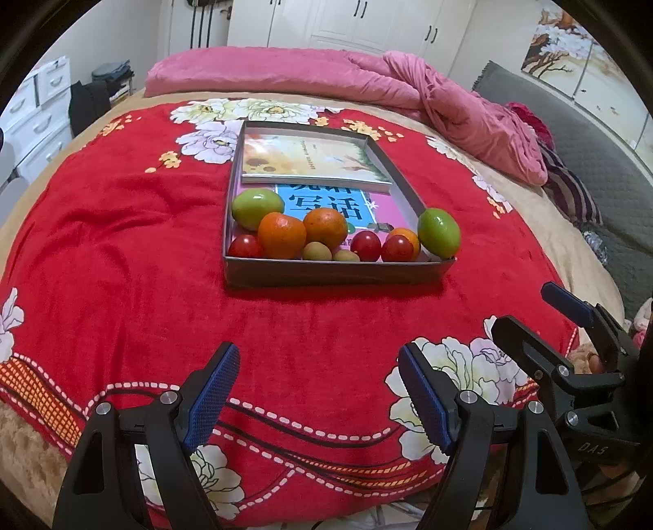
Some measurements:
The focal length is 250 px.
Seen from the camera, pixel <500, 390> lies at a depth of 0.191m.
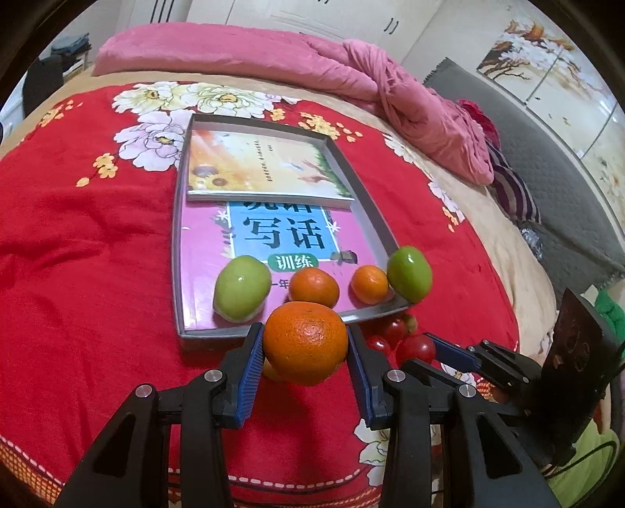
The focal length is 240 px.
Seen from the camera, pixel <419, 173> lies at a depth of 0.462m.
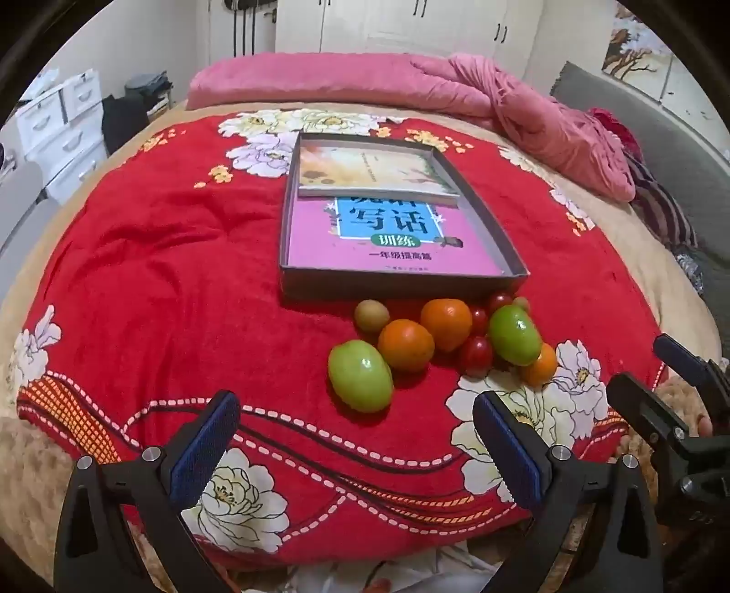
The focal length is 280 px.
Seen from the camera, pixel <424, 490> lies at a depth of 0.161m.
